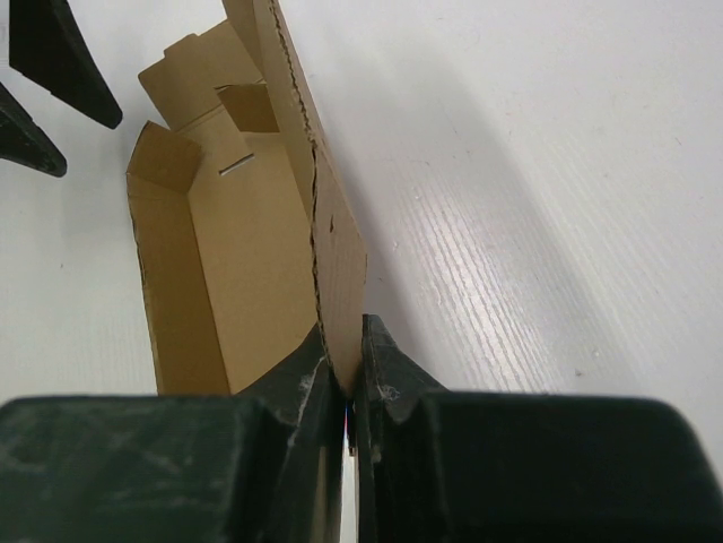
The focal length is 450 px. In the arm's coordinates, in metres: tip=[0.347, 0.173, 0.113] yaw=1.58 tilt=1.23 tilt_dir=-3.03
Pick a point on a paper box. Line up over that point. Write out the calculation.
Paper box: at (237, 260)
Spot straight below the gripper: (407, 364)
Error right in the image ≈ -0.112 m
Error up in the image ≈ 0.072 m
Image right, in the arm's axes = (cos(yaw), sin(yaw)) = (cos(1.58), sin(1.58)) = (-0.009, 1.000)
Image up, in the arm's axes = (-sin(yaw), cos(yaw)) = (-1.000, -0.009)
Move = error right × image right + error up × image up = -0.112 × (-0.009, 1.000) + 0.072 × (-1.000, -0.009) = (-0.071, -0.113) m
Target = tip + move = (0.347, 0.173) + (-0.071, -0.113) = (0.276, 0.060) m
Length of the move = √((-0.071)² + (-0.113)²) = 0.133 m
Already lined up (within 0.02 m)? 0.133 ≥ 0.02, so no
